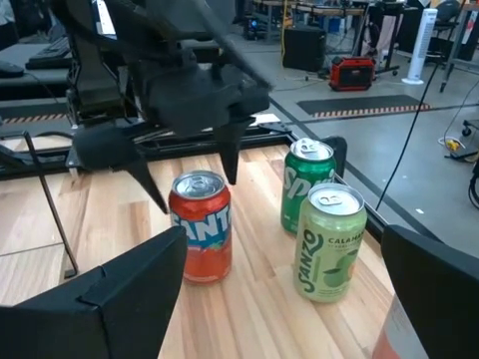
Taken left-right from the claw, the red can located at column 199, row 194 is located 7.0 cm to the left.
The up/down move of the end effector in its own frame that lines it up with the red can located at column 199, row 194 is 7.1 cm down.
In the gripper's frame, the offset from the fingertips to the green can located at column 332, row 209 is 5.9 cm to the right, 7.6 cm down and 17.9 cm forward.
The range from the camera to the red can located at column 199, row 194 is 32.3 cm.
